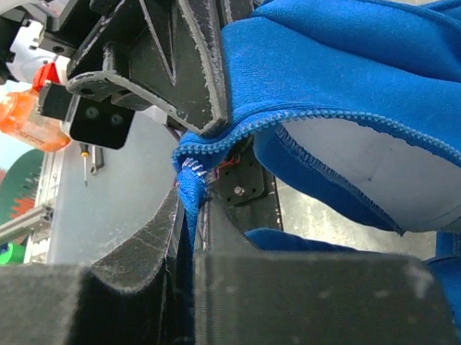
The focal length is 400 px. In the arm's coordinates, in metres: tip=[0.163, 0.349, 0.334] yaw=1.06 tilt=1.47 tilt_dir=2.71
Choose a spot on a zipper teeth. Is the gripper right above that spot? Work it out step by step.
Zipper teeth: at (191, 148)
Where the gripper would land: (415, 319)
Offset right in the picture ~ 0.011 m (as if seen from straight overhead; perspective puts the point's pixel left of the landing spot)
Offset up in the picture ~ 0.007 m
Picture right, in the arm's axes = (cos(yaw), sin(yaw)) = (cos(1.06), sin(1.06)) = (0.489, 0.872)
Picture up, in the arm's axes = (-sin(yaw), cos(yaw)) = (-0.872, 0.489)
Move = offset right * picture right + offset up * picture up = 0.011 * (0.489, 0.872) + 0.007 * (-0.872, 0.489) = (-0.001, 0.013) m
Goal = tip + move = (0.163, 0.349) + (-0.001, 0.013) = (0.162, 0.362) m
Distance to move = sqrt((-0.001)**2 + 0.013**2) = 0.013 m
Lined up (within 0.02 m)? 0.013 < 0.02, so yes
